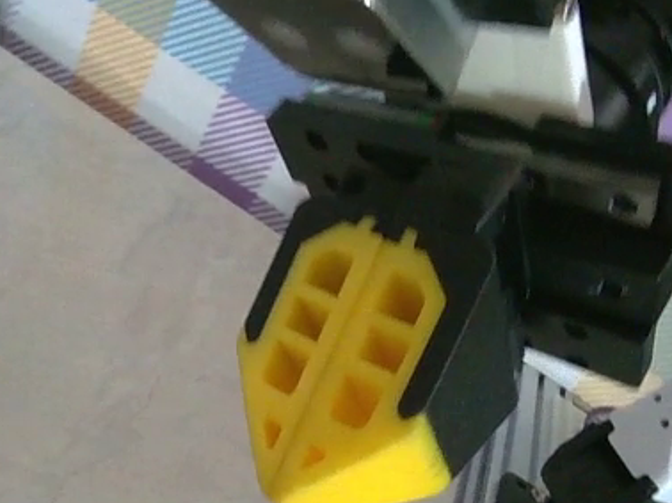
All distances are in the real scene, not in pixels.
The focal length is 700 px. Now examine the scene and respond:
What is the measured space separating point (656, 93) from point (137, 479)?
377 mm

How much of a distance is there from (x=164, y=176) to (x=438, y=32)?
0.658 metres

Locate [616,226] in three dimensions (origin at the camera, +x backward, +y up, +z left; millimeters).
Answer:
(-155, 5, -62)

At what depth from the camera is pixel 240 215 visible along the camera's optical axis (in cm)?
76.4

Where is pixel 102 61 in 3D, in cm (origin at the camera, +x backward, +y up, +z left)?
(-85.0, 22.4, 27.7)

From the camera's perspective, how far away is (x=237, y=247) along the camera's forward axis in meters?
0.711

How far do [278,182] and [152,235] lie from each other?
220 mm

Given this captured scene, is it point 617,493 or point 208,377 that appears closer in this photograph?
point 617,493

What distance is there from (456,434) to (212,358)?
434 mm

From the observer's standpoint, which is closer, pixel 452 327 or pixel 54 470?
pixel 452 327

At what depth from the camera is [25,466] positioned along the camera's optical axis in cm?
40.6

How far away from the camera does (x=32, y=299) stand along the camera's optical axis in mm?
516

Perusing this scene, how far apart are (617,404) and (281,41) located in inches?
30.92

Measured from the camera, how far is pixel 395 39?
0.117 metres

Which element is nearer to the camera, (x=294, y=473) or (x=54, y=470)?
(x=294, y=473)

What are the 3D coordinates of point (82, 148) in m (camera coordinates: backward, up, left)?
(-0.714, 0.103, 0.255)

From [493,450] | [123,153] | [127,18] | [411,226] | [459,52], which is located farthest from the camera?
[127,18]

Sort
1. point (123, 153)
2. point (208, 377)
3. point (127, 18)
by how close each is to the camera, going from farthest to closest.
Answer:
point (127, 18) > point (123, 153) > point (208, 377)

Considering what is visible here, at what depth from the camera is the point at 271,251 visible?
738 millimetres

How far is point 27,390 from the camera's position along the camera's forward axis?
0.450 metres

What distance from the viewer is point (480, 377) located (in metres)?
0.152

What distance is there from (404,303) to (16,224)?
0.505 meters

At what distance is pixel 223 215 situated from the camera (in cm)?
74.7
